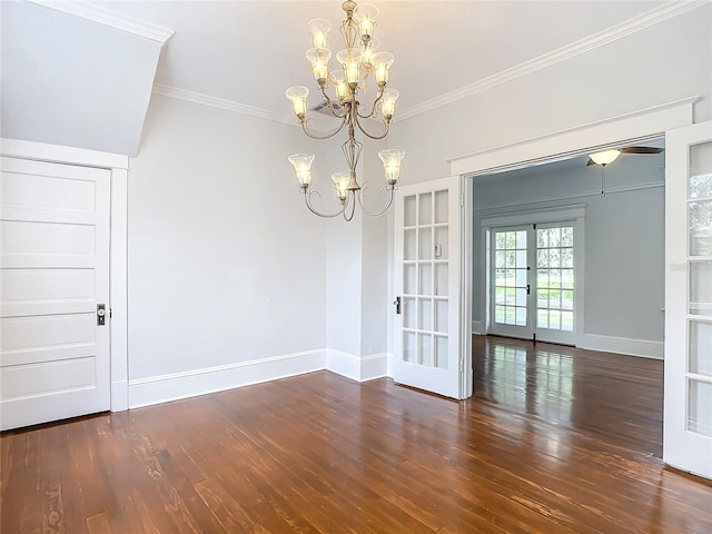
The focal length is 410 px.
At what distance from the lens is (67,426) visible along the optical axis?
3.48 m

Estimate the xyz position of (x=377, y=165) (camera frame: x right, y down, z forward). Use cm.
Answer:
(26, -123, 497)

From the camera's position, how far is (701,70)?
2674 millimetres

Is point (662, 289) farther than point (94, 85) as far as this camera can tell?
Yes

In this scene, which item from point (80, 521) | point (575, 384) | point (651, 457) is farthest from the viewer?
point (575, 384)

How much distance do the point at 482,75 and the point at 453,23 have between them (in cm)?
91

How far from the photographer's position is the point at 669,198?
277cm

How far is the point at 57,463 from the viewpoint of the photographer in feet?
9.25

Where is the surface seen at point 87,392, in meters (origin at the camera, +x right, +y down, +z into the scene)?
(-2.42, 1.13, 3.71)

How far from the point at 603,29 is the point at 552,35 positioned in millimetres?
342

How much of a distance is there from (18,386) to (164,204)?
1964mm

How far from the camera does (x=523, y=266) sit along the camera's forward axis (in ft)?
26.0

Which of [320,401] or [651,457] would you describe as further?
[320,401]

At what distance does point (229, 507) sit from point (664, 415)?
2.87 metres

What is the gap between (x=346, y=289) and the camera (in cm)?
501

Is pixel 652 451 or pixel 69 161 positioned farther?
pixel 69 161

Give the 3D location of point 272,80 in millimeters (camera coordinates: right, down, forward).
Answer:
(-801, -1777, 3930)

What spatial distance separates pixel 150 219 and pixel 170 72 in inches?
53.5

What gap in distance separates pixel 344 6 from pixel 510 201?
6.51m

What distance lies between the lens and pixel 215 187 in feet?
14.4

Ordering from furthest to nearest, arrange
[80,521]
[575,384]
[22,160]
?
[575,384] > [22,160] > [80,521]

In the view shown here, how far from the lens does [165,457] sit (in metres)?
2.90

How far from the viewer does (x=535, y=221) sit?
25.3 ft
